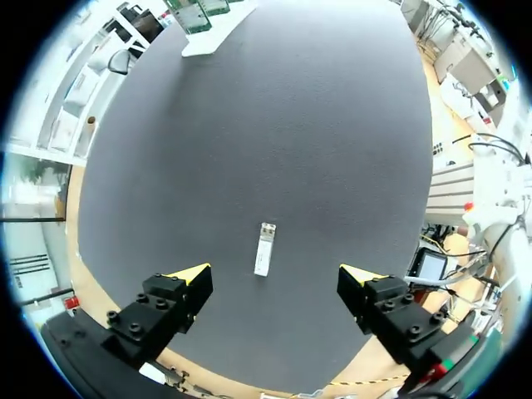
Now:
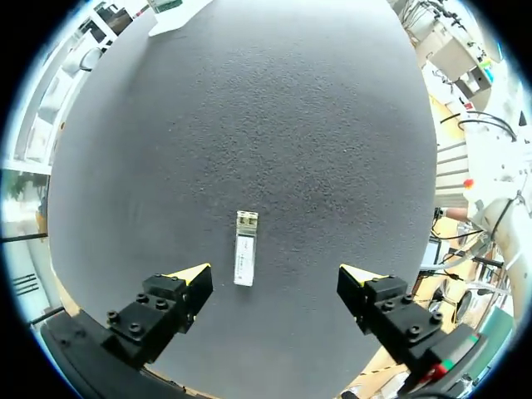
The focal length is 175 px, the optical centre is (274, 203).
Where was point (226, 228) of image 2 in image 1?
[250, 232]
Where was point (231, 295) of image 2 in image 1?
[250, 285]
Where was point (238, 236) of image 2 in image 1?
[260, 240]
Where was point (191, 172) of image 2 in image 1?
[224, 184]
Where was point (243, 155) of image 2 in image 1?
[267, 174]
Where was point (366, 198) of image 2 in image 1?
[369, 214]
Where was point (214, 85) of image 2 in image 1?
[243, 109]
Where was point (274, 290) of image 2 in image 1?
[285, 286]
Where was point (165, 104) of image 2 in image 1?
[200, 122]
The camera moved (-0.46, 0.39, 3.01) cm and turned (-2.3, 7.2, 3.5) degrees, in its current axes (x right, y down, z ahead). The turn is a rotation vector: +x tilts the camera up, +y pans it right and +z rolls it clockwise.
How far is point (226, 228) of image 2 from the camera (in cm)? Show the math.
Match in image 1: (250, 232)
Lens distortion: small
Corrected for the turn = (250, 232) rotated by (2.3, -7.2, -3.5) degrees = (229, 228)
Shift in x = 229 - 226 = 3 px, too small to triangulate
Estimated depth ~ 12.6 cm
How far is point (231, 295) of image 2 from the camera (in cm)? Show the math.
Match in image 1: (250, 285)
Lens distortion: too large to triangulate
Estimated depth ~ 12.4 cm
